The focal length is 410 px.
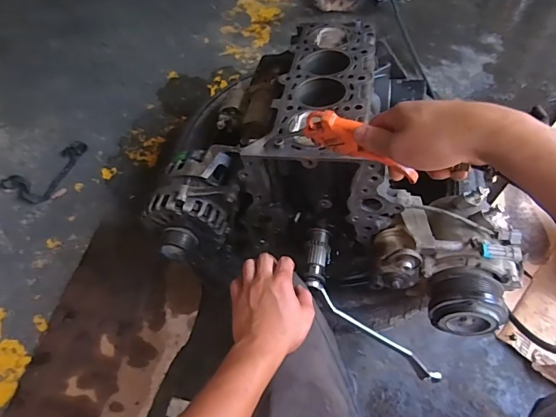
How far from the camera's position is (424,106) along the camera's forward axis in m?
0.342

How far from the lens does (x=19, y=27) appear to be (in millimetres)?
1213

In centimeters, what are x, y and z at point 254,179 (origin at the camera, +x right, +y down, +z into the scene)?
(-3.2, -4.0, 57.7)

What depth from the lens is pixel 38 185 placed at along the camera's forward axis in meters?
0.974

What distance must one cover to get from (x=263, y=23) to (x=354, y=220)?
90.4cm

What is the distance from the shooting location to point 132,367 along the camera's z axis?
2.553 feet

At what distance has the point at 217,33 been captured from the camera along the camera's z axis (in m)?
1.249

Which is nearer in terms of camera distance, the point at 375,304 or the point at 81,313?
the point at 375,304

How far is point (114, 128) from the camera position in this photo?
105.2 centimetres

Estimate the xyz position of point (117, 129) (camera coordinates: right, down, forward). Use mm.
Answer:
(-399, -197, 1051)

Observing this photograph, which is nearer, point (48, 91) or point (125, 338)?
point (125, 338)

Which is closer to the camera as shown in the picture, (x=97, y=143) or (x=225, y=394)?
(x=225, y=394)

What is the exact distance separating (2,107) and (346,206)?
97.3 centimetres

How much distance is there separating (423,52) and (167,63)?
76.0 centimetres

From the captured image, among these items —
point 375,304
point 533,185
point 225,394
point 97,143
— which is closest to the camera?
point 533,185

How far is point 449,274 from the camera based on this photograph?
1.881 feet

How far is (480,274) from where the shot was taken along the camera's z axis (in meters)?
0.565

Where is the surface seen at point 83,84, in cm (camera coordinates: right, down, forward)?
(-51.8, -33.2, 113.0)

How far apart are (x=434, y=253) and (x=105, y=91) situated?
3.106ft

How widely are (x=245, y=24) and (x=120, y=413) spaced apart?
1.089 metres

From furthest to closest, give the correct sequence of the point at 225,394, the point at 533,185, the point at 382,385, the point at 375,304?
the point at 382,385, the point at 375,304, the point at 225,394, the point at 533,185

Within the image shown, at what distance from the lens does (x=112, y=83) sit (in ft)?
3.724

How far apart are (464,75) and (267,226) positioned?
877mm
